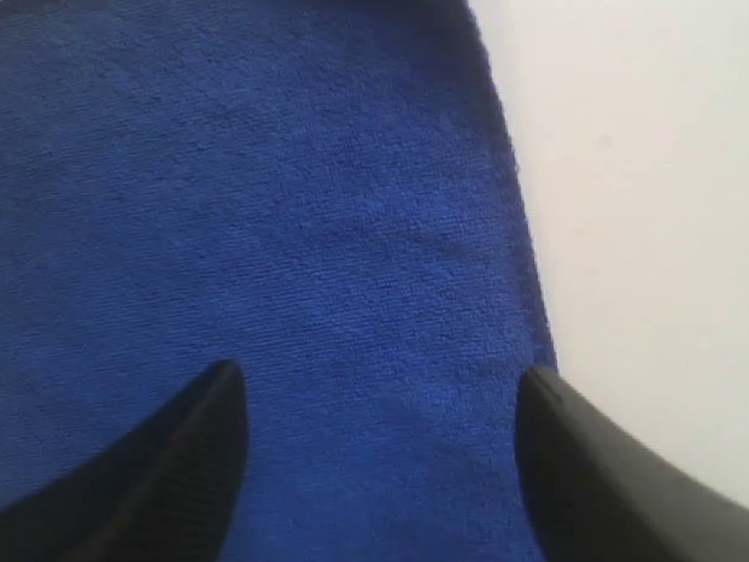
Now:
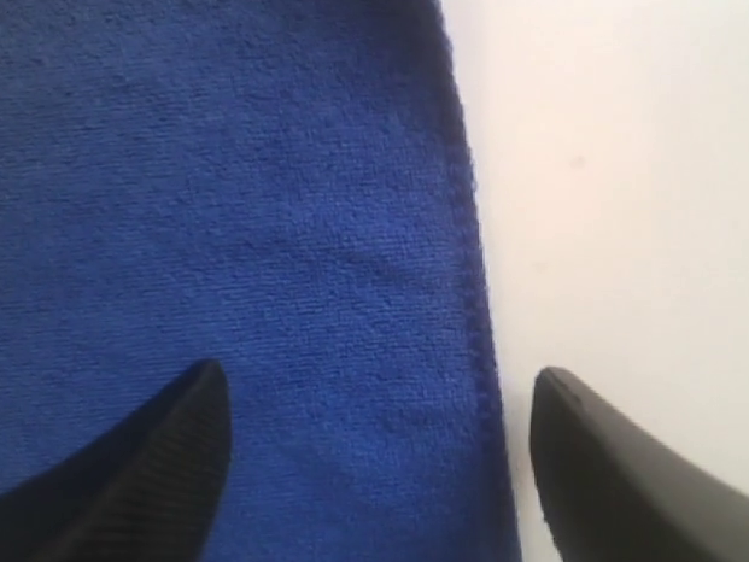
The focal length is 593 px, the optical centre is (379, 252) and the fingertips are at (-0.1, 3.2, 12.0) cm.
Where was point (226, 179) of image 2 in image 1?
[311, 181]
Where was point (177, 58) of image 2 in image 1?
[266, 86]
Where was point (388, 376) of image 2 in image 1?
[456, 336]
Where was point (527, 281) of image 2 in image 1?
[569, 247]
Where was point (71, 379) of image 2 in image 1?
[201, 353]
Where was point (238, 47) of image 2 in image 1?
[313, 72]
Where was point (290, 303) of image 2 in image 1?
[370, 279]
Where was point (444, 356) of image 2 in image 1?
[502, 316]
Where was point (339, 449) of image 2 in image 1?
[420, 398]
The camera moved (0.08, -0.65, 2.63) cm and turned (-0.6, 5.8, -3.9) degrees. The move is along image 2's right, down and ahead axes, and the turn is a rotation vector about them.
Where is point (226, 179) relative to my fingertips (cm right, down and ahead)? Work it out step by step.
Match in image 1: (311, 181)
Lens distortion: small
With the camera's turn undone = (311, 181) rotated by (0.6, -5.8, 3.9) degrees = (255, 167)
Shift in x = 255 − 226 = 29 px
Pixels from centre = 255 − 379 = -124 px
Depth = (focal length × move right − pixels from centre × move ahead) ÷ shift = (593 × 0.08 − (-124) × 2.63) ÷ 29 = (47.44 − (-326.12)) ÷ 29 = 373.56 ÷ 29 = 12.9 cm
Right of the camera = (x − centre x) × depth ÷ focal length = (226 − 379) × 12.9 ÷ 593 = -3.3 cm
Down from the camera = (y − centre y) × depth ÷ focal length = (179 − 252) × 12.9 ÷ 593 = -1.6 cm
Offset = (right, down, depth) − fingertips = (-3.3, -1.6, 12.9) − (-0.1, 3.2, 12.0) = (-3.2, -4.8, 0.9) cm
Would the fingertips close on that exact spot? no
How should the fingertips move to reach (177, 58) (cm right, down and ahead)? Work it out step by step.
Match in image 1: (266, 86)
Lens distortion: small
With the camera's turn undone = (266, 86) rotated by (0.6, -5.8, 3.9) degrees = (214, 66)
Shift in x = 214 − 177 = 37 px
Pixels from centre = 214 − 379 = -165 px
Depth = (focal length × move right − pixels from centre × move ahead) ÷ shift = (593 × 0.08 − (-165) × 2.63) ÷ 37 = (47.44 − (-433.95)) ÷ 37 = 481.39 ÷ 37 = 13.0 cm
Right of the camera = (x − centre x) × depth ÷ focal length = (177 − 379) × 13.0 ÷ 593 = -4.4 cm
Down from the camera = (y − centre y) × depth ÷ focal length = (58 − 252) × 13.0 ÷ 593 = -4.3 cm
Offset = (right, down, depth) − fingertips = (-4.4, -4.3, 13.0) − (-0.1, 3.2, 12.0) = (-4.3, -7.5, 1.0) cm
Would the fingertips close on that exact spot? no
